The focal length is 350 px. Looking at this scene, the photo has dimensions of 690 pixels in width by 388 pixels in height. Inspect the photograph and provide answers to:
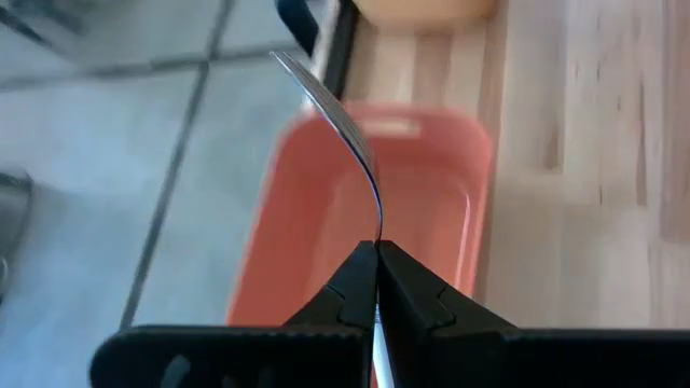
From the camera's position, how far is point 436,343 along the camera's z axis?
0.185 feet

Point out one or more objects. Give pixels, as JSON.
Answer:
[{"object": "fork", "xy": [344, 123]}]

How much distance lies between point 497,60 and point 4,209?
308.5 cm

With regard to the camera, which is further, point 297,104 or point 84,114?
point 84,114

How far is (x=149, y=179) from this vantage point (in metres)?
1.787

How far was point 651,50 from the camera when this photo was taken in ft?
0.780

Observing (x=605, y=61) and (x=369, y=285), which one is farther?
(x=605, y=61)

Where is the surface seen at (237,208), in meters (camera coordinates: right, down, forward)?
(-0.469, 0.050, 1.496)

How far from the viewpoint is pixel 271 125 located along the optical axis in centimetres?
155.2

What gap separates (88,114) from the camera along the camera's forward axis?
2200 millimetres

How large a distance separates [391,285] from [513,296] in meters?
0.183

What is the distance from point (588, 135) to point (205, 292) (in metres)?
1.483

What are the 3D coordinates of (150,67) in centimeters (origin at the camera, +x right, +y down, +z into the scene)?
(-118.6, -78.0, 208.4)

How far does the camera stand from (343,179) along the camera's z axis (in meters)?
0.294

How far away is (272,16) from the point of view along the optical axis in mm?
1760

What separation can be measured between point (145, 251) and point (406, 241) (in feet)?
5.654

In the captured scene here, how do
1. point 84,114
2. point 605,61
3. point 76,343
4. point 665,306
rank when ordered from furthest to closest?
point 84,114 > point 76,343 > point 605,61 > point 665,306

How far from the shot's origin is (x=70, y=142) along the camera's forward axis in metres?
2.184
